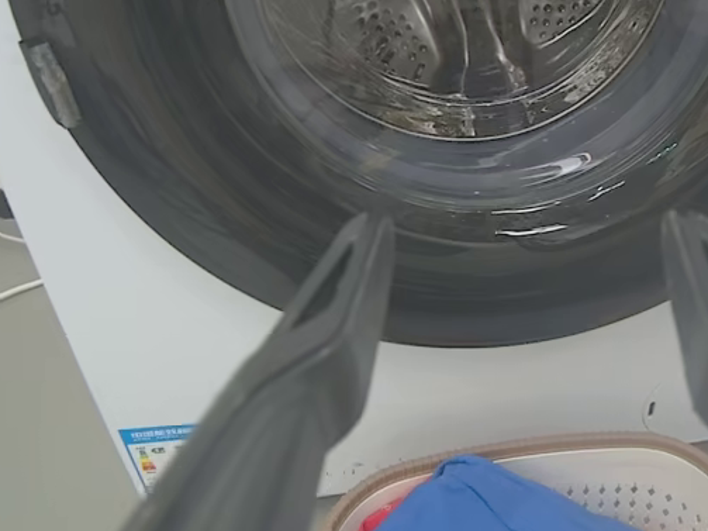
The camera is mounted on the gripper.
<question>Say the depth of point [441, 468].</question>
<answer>52 cm</answer>
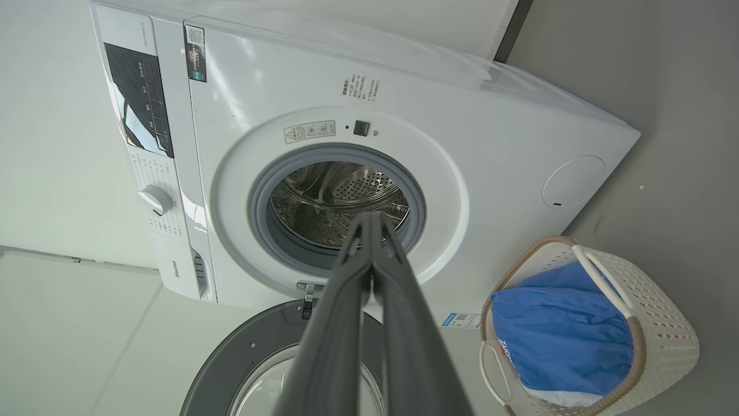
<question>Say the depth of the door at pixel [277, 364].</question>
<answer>54 cm</answer>
